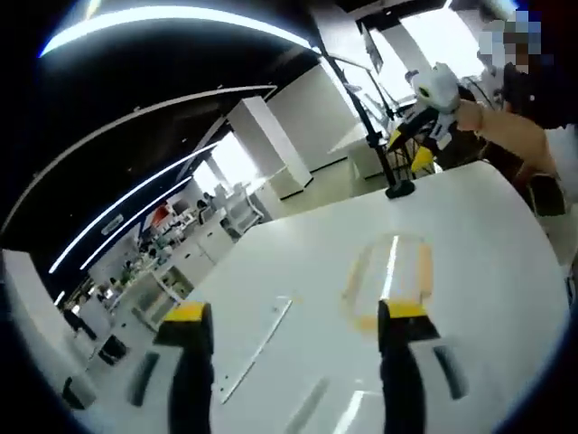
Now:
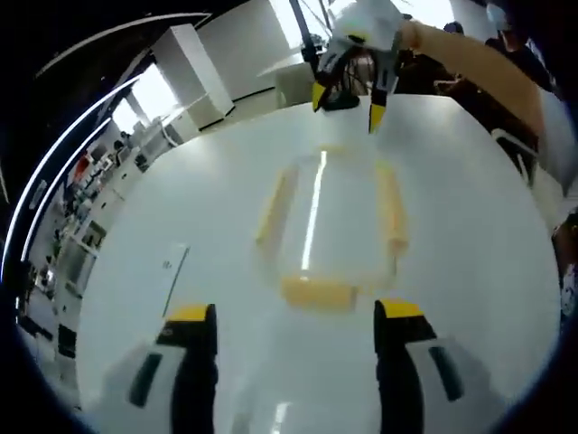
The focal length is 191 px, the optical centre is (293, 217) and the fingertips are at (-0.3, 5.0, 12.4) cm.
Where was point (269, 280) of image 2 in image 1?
[350, 321]
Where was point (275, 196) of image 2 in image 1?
[356, 265]
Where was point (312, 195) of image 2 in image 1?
[387, 265]
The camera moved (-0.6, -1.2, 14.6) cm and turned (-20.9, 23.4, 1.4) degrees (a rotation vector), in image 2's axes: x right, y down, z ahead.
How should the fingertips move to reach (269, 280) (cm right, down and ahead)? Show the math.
In image 1: (350, 321)
Lens distortion: too large to triangulate
Estimated depth ≈ 18.7 cm
Right of the camera ≈ -2.4 cm
Down from the camera ≈ 6.5 cm
From the fingertips = (right, down, depth) - fingertips = (-2.4, 6.5, 18.7) - (-0.3, 5.0, 12.4) = (-2.1, 1.5, 6.3) cm
If I closed now, would that point be between the fingertips? no
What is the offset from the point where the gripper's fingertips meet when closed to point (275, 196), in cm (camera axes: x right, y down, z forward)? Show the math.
In image 1: (356, 265)
Lens distortion: small
With the camera's turn undone = (356, 265) rotated by (20.9, -23.4, -1.4) degrees = (275, 192)
Shift in y = 192 - 196 = -4 px, too small to triangulate
Estimated depth ≈ 26.1 cm
Right of the camera = (x - centre x) × depth / focal length = (275 - 293) × 26.1 / 191 = -2.5 cm
Down from the camera = (y - centre y) × depth / focal length = (196 - 217) × 26.1 / 191 = -2.9 cm
From the fingertips = (right, down, depth) - fingertips = (-2.5, -2.9, 26.1) - (-0.3, 5.0, 12.4) = (-2.2, -7.9, 13.7) cm
If I closed now, would that point be between the fingertips? no
